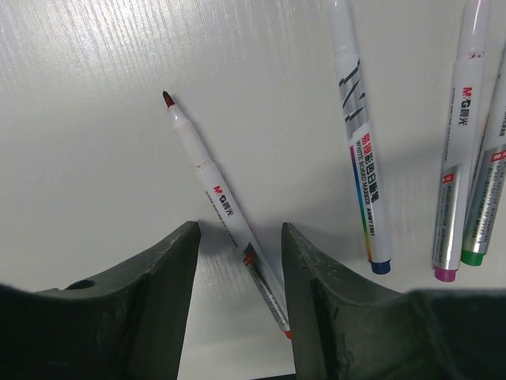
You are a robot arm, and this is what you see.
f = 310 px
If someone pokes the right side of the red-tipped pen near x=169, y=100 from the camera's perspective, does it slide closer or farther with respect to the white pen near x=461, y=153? farther
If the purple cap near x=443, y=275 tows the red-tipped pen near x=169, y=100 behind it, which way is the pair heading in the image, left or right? right
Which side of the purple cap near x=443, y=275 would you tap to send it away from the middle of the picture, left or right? left
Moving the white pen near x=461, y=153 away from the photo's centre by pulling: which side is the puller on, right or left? right
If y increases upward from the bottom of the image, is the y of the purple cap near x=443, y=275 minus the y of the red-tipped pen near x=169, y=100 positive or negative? negative
